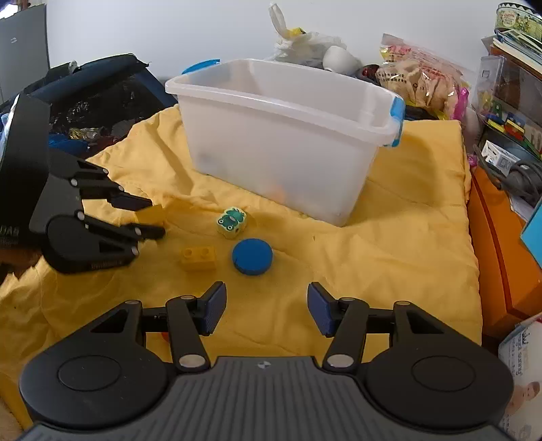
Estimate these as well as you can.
yellow cloth visible	Yes.
the blue disc depth	231 mm.
lens-to-spot at (265, 179) distance	288 mm.
dark bag (x, y)	(91, 95)
the spot at (332, 330) compared to the spot at (188, 288), nearer	The spot at (332, 330).
depth to the frog-printed cube	257 mm.
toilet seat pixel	No toilet seat in view.
